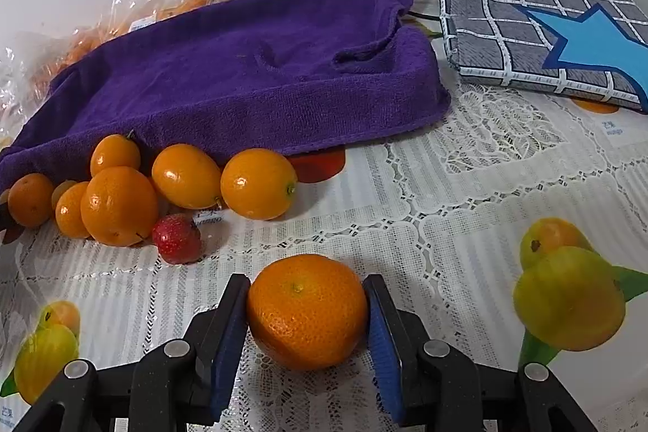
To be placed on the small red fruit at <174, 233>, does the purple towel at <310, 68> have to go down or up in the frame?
down
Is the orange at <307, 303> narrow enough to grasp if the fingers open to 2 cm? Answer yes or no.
no
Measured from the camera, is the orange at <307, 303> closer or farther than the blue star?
closer
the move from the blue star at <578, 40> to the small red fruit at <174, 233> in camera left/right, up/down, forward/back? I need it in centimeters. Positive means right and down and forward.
-27.0, 13.8, -3.9
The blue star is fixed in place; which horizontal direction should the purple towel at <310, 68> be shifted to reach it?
right
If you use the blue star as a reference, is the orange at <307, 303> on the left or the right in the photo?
left
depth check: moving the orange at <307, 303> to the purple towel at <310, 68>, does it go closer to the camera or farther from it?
farther
